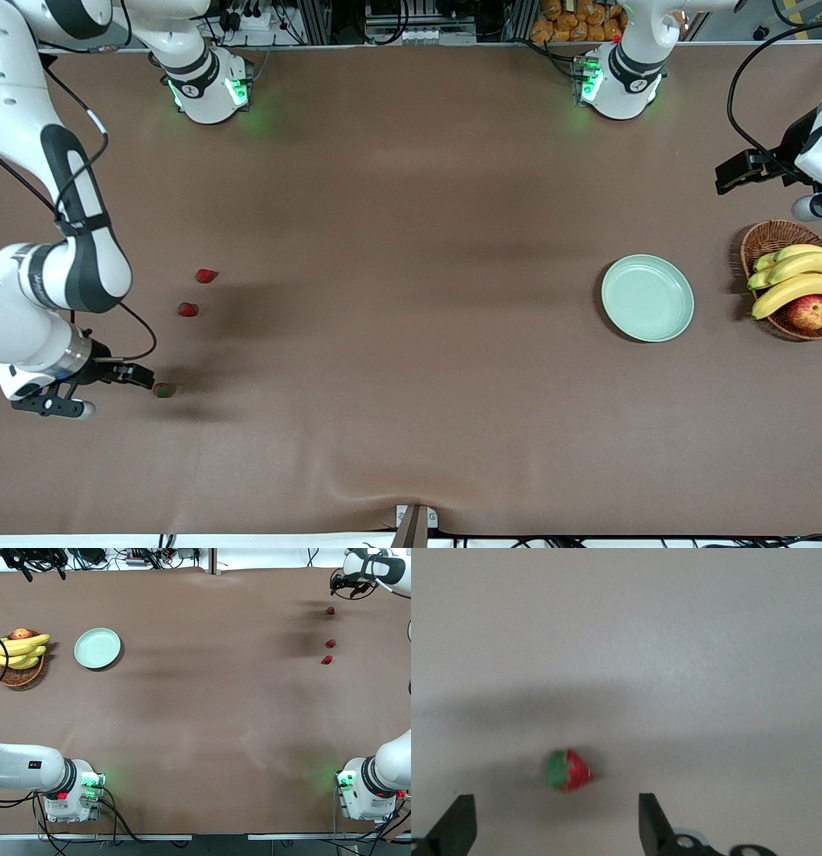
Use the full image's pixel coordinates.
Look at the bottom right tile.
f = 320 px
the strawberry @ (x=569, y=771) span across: 1.4 in
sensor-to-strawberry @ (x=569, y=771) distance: 9.8 in
